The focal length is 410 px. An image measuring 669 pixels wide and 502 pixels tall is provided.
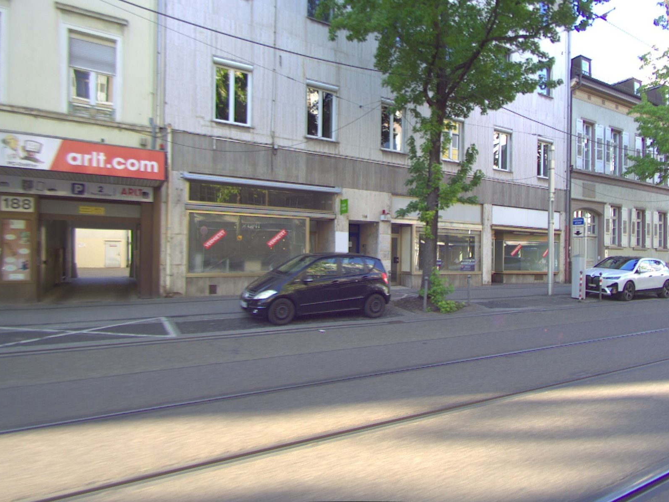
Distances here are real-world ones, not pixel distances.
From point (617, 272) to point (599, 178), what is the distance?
34.9 ft

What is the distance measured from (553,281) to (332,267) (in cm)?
1457

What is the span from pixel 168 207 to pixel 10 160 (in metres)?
3.85

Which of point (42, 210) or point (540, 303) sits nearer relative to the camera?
point (540, 303)

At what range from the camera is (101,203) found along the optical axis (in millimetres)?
12464

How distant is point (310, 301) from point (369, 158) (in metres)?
8.25

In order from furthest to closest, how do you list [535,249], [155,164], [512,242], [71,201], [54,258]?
[535,249] > [512,242] > [54,258] > [71,201] > [155,164]

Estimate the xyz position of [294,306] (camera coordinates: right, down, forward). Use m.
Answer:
(-0.99, 1.33, 10.27)

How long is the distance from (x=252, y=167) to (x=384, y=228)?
5.75 meters

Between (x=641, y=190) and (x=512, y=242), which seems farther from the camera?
(x=641, y=190)

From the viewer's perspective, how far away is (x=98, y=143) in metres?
10.6

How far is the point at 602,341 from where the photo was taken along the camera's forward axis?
6.82 m

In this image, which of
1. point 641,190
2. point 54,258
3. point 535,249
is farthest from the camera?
point 641,190

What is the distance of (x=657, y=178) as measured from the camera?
22229mm

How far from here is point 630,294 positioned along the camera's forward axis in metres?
15.6

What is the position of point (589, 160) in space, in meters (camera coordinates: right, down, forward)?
(15.07, -5.16, 23.49)

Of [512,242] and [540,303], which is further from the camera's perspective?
[512,242]

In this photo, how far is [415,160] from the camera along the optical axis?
12.0 meters

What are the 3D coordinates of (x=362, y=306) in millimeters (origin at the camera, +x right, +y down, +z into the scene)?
(752, 1387, 10766)

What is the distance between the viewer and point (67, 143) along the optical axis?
10289 mm

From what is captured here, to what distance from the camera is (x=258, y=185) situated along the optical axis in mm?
17707

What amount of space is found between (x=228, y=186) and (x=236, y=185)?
1.84 feet

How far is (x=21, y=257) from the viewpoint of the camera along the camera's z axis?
11.5 metres
